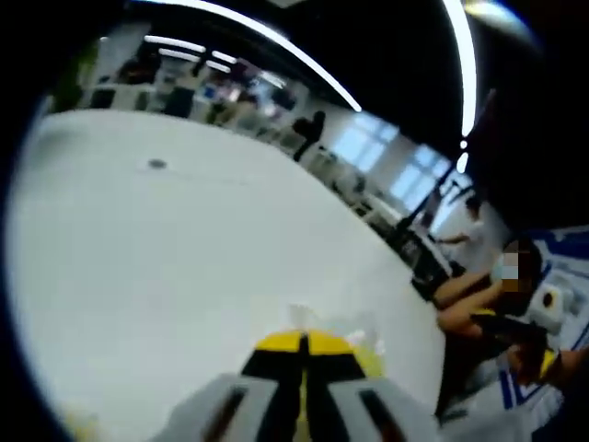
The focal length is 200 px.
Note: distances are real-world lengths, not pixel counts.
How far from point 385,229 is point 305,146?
1913 millimetres

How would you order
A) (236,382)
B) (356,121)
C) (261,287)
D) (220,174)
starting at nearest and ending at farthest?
(236,382), (261,287), (220,174), (356,121)

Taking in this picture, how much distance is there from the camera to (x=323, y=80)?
4.052 metres

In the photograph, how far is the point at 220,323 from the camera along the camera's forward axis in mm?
144

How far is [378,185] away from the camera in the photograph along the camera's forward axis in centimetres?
408.6

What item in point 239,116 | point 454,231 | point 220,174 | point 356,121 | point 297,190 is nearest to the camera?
point 220,174

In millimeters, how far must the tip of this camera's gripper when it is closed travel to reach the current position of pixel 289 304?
87

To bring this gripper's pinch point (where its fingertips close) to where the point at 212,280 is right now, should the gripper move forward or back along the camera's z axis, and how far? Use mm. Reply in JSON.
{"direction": "forward", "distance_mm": 49}

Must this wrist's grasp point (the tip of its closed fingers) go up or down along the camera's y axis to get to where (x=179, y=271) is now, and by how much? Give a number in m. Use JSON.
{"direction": "up", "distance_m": 0.020}

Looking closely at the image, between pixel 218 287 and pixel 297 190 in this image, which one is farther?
pixel 297 190

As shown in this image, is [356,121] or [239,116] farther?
[356,121]

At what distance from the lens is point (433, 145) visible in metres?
3.237

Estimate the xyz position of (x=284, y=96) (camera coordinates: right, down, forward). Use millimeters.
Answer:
(-344, -2522, 2670)

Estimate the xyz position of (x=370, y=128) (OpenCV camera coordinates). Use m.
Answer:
(1.656, -2.804, 4.042)

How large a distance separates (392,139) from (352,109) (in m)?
1.447

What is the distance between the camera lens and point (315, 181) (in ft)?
2.682

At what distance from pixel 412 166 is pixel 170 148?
4520mm

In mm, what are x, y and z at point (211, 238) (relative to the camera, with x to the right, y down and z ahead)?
(-114, -2, 216)

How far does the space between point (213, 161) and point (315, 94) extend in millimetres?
6127

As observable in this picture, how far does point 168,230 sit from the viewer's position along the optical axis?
0.182m

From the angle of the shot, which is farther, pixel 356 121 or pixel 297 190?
pixel 356 121

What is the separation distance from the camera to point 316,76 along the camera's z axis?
3.938m

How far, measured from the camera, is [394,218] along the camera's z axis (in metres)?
1.794

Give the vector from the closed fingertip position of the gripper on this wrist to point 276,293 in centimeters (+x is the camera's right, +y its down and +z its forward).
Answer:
(-2.9, 1.0, 8.7)

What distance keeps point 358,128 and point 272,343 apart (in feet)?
17.207

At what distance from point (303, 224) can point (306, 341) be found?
312 mm

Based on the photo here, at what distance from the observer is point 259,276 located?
0.216 m
